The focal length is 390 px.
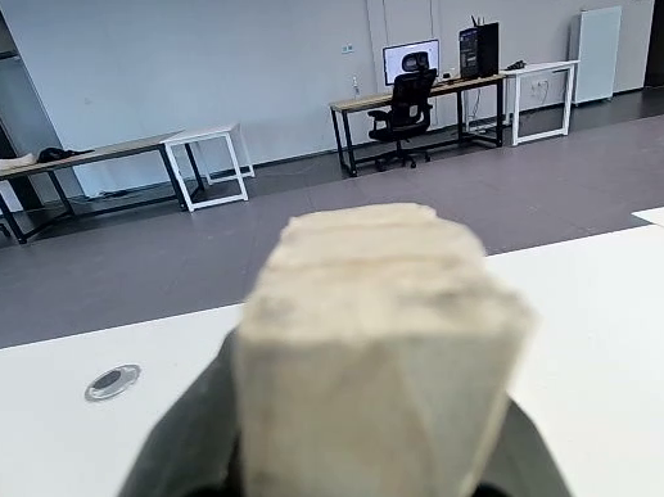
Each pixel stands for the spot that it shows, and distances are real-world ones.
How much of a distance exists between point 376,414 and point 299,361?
13 mm

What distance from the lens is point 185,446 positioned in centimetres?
6.4

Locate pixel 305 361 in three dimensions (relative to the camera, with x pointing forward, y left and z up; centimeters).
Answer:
(5.3, 0.4, -1.5)

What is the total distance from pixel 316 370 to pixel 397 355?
0.44 inches

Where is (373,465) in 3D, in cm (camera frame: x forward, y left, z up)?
(5.5, -0.6, -3.1)

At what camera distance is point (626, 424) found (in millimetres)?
228

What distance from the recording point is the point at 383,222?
8.3 cm

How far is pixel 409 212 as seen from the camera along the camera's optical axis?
0.086m

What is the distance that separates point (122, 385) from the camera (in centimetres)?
38.8

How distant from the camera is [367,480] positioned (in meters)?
0.056

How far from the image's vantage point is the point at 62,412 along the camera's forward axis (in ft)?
1.227

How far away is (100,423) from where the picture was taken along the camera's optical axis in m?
0.349

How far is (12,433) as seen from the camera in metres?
0.362

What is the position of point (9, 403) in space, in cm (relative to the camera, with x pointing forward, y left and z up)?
(40.3, 32.1, -15.5)
